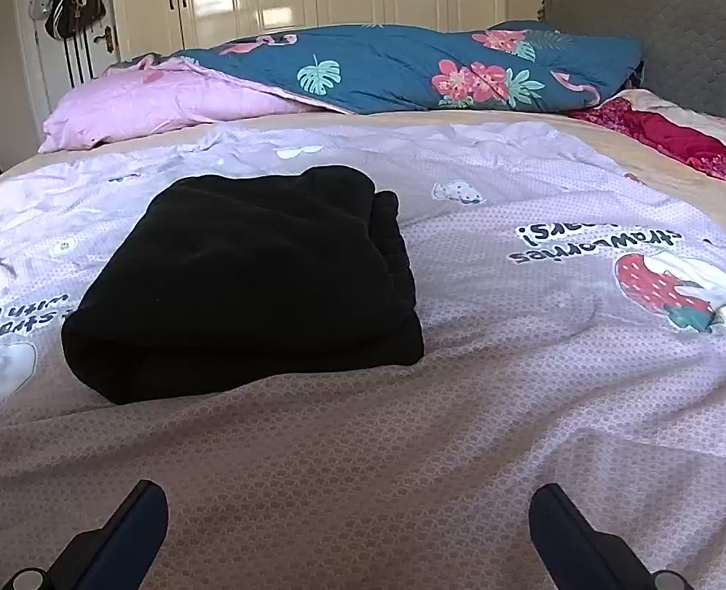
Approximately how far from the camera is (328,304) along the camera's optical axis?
0.214 meters

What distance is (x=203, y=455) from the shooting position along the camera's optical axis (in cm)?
17.9

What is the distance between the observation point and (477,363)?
0.218 meters

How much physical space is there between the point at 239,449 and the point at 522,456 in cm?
12.1

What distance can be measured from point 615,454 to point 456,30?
299.2cm

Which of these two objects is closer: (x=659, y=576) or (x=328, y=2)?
(x=659, y=576)

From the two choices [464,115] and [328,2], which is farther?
[328,2]

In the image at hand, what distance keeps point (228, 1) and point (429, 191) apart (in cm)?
251.2

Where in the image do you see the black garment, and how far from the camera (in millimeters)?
(242,283), 216 millimeters

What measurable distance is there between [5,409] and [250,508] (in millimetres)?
197

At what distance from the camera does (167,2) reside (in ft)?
6.803

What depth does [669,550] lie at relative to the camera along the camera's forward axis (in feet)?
0.404

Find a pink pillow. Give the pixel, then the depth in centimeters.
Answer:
(156, 103), 110.0 centimeters

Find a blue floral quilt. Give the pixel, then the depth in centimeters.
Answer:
(412,72), 100.7 centimeters

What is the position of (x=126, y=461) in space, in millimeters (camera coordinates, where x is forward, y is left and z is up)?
(175, 110, -74)

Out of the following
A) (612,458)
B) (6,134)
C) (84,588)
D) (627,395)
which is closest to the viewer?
(84,588)

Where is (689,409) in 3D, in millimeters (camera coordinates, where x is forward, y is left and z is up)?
(182, -171, -52)

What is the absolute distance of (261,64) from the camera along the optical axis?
3.551 feet

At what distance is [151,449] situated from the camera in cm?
18.2

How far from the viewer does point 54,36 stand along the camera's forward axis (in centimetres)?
225.3
